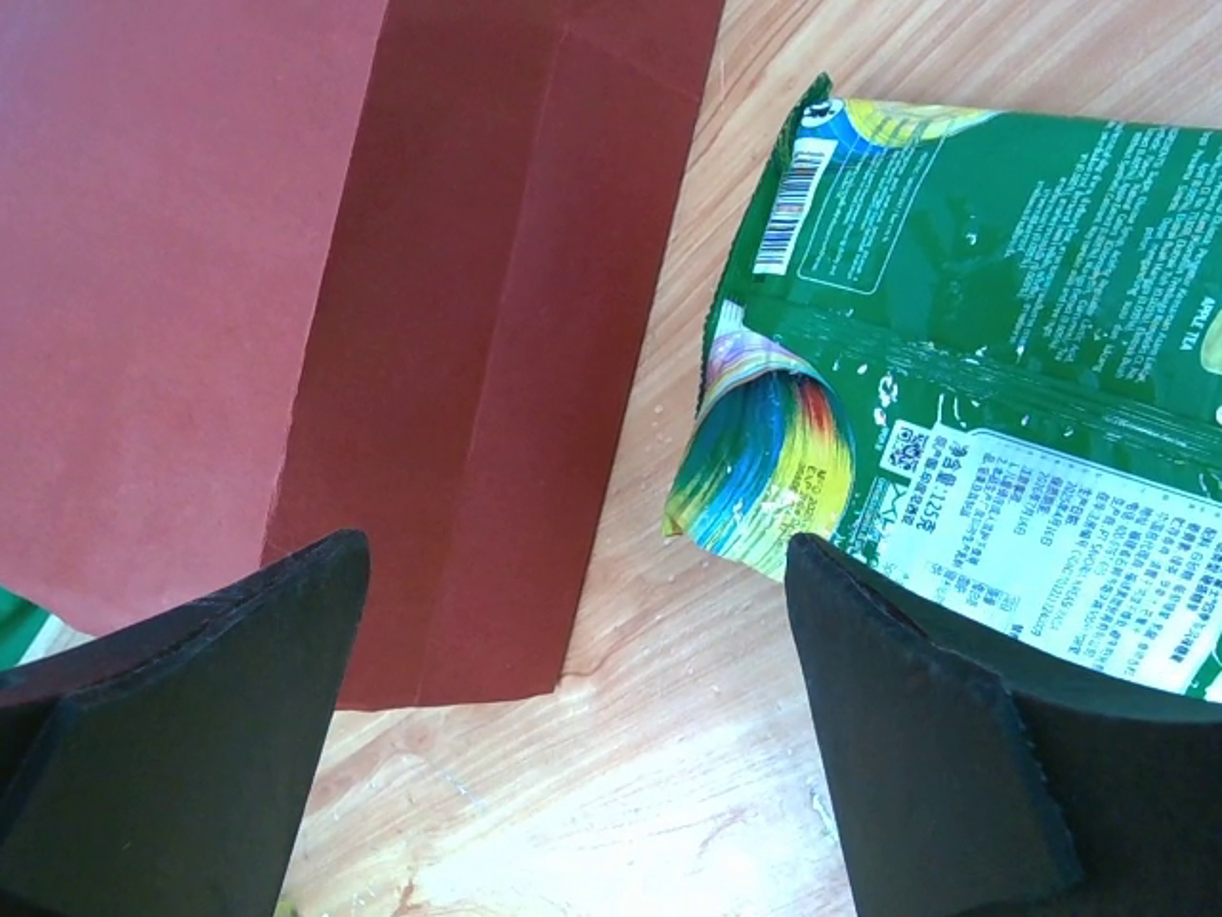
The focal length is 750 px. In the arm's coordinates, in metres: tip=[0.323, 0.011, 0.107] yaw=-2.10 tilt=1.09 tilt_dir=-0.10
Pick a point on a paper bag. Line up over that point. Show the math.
Paper bag: pixel (289, 287)
Spot straight below the gripper: (733, 539)
Error right in the picture ≈ -0.075 m
Error up in the picture ≈ 0.063 m
Picture right, in the arm's axes = (cos(yaw), sin(yaw)) = (cos(-2.10), sin(-2.10)) = (-0.505, -0.863)
Picture up, in the arm's axes = (-sin(yaw), cos(yaw)) = (0.863, -0.505)
Move = error right × picture right + error up × picture up = -0.075 × (-0.505, -0.863) + 0.063 × (0.863, -0.505) = (0.092, 0.033) m
Target = tip + move = (0.323, 0.011) + (0.092, 0.033) = (0.415, 0.044) m
Length of the move = √(0.092² + 0.033²) = 0.098 m
Lined up before the move (within 0.02 m)? 0.098 ≥ 0.02, so no
